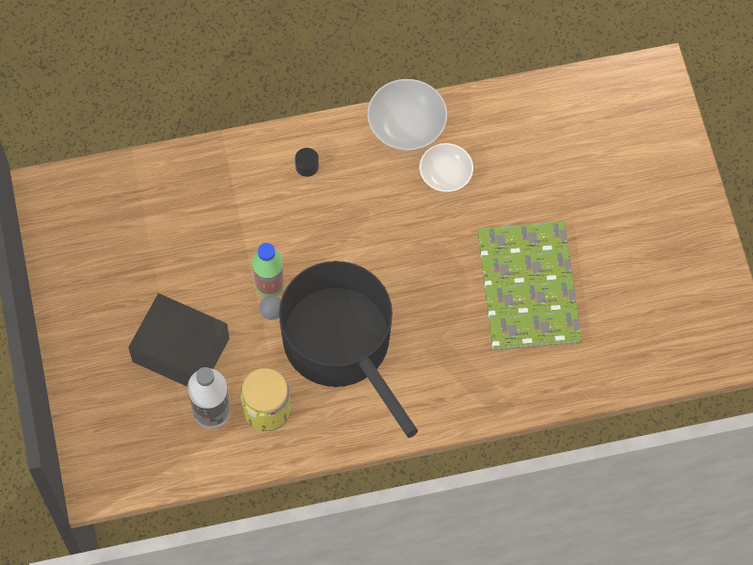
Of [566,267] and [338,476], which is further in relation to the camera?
[338,476]

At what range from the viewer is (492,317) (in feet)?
12.143

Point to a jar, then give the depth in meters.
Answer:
(265, 399), 3.534 meters

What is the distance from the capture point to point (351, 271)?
3.655 m

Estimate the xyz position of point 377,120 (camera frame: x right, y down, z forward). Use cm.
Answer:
(0.3, -30.7, 385.2)

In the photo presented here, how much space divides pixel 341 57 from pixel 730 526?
5.160ft

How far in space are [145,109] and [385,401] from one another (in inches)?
52.25

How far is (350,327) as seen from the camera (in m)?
3.701

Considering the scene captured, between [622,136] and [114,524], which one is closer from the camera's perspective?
[622,136]

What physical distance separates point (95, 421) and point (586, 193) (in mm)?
1002

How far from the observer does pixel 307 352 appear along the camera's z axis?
368.1 cm

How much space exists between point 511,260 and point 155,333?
66.6 cm

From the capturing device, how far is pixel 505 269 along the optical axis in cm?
373.8

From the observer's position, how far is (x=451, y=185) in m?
3.812

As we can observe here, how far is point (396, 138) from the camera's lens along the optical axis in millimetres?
3849

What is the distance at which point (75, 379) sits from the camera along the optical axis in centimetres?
366.0

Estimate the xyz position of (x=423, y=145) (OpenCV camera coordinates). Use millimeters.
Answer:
(87, -257, 3819)

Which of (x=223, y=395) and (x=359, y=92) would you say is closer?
(x=223, y=395)
